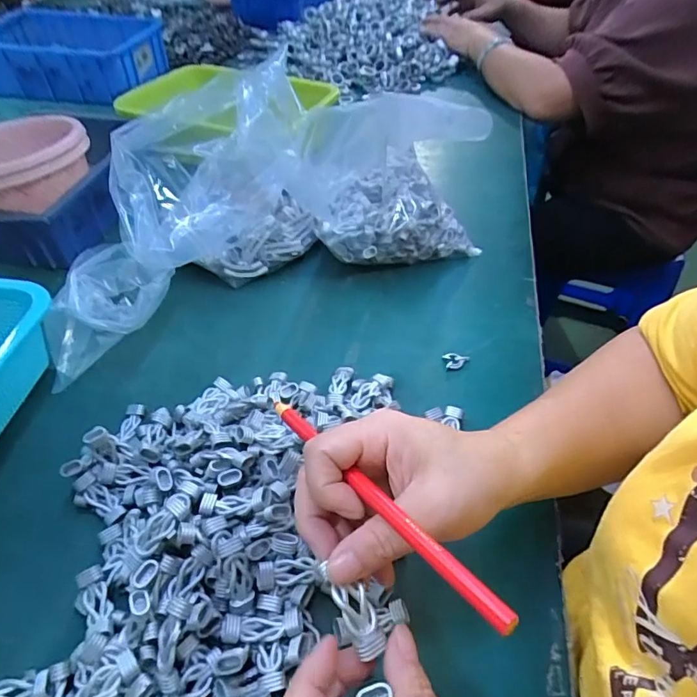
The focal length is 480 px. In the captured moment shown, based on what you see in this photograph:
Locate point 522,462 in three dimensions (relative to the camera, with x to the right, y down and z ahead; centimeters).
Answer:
(9.0, 6.0, 24.8)

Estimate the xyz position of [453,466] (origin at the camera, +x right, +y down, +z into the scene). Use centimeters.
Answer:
(5.0, 5.7, 23.1)

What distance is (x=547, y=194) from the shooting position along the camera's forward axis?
101.6 centimetres

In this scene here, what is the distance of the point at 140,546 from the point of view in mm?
289

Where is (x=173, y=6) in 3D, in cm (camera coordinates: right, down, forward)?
(-43.5, -85.2, 124.2)

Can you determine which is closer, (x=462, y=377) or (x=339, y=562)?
(x=339, y=562)

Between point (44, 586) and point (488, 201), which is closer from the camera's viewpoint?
point (44, 586)

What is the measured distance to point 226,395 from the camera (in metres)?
0.398

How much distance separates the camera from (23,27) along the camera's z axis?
3.120 feet

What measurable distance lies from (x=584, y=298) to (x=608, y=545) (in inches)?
51.30

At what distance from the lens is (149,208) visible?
1.538ft

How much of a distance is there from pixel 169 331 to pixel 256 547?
248 millimetres

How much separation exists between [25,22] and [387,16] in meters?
0.691

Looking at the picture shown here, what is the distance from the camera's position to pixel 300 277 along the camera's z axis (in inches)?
20.62

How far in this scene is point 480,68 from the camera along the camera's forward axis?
0.785 meters

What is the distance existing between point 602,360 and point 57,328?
1.460 ft

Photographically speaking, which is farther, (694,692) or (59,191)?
(59,191)

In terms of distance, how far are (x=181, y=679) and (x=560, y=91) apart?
0.821m

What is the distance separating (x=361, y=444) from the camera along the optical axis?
23.2 centimetres

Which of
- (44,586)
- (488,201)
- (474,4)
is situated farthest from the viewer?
(474,4)

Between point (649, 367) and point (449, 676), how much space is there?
0.736 feet

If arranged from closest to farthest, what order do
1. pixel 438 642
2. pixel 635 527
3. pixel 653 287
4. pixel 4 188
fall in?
pixel 635 527 < pixel 438 642 < pixel 4 188 < pixel 653 287

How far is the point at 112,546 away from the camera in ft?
1.054
